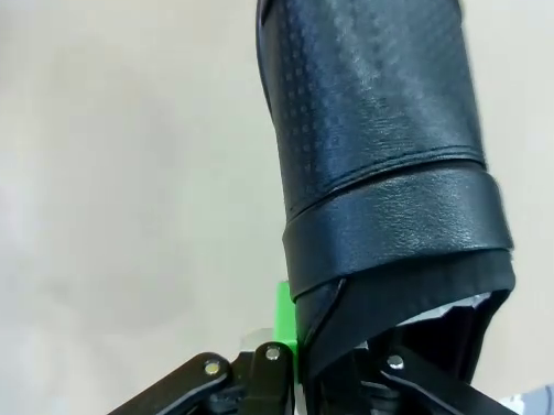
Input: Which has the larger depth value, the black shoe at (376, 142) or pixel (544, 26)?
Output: Pixel (544, 26).
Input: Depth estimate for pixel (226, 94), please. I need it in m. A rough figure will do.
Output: 0.35 m.
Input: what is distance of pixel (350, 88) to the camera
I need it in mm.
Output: 97 mm.
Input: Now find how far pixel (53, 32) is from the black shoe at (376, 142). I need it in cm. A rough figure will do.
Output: 40 cm.
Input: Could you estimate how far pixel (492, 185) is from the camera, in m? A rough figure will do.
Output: 0.09 m.
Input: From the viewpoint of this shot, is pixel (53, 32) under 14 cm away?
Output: Nope.
